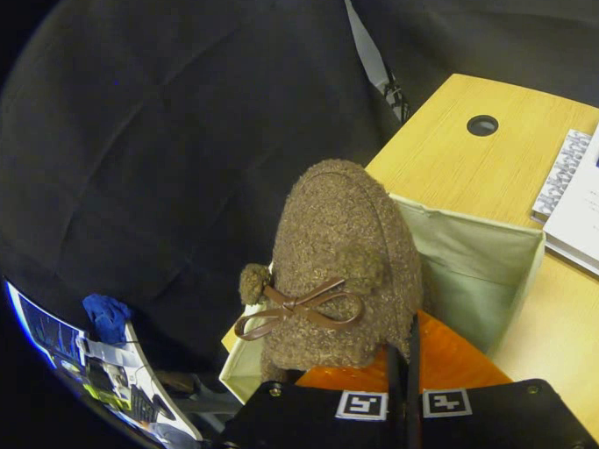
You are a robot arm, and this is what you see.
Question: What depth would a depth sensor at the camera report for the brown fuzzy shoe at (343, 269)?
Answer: Its depth is about 11.7 centimeters.

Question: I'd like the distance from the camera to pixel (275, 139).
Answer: 77.8 centimeters, roughly.

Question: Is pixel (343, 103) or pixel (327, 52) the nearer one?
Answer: Pixel (327, 52) is the nearer one.

